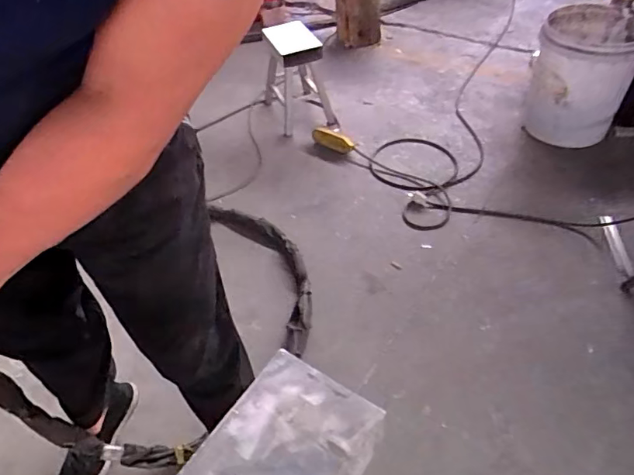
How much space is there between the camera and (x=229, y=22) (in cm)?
29.3

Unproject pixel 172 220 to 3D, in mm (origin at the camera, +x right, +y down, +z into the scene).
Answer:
(-155, -18, 528)

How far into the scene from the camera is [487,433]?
1.07 meters

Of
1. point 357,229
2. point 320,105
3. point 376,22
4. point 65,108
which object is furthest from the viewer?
point 376,22

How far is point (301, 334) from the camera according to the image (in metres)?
1.20

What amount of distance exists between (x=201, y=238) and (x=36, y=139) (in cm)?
27.6

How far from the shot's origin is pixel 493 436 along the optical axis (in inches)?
42.35

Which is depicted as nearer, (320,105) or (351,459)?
(351,459)

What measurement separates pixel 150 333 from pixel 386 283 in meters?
0.82

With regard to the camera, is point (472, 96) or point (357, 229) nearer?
point (357, 229)

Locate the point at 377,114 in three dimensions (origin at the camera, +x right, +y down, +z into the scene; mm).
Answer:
(221, -454, 1840)

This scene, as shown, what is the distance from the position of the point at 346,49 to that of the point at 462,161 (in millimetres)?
913

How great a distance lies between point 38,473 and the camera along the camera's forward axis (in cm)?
103.4

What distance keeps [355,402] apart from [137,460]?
0.74 meters

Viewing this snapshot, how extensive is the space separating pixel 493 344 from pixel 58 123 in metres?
1.09

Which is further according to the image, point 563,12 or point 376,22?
point 376,22

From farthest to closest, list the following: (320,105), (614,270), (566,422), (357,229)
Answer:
(320,105), (357,229), (614,270), (566,422)

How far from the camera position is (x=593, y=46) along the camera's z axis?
139.6 centimetres

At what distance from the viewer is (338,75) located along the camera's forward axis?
2127 mm

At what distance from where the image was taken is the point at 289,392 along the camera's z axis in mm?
466

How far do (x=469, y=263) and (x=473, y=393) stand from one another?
34.7cm

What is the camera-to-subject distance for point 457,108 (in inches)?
69.82

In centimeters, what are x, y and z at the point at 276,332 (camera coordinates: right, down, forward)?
(-10.2, 23.9, 124.2)
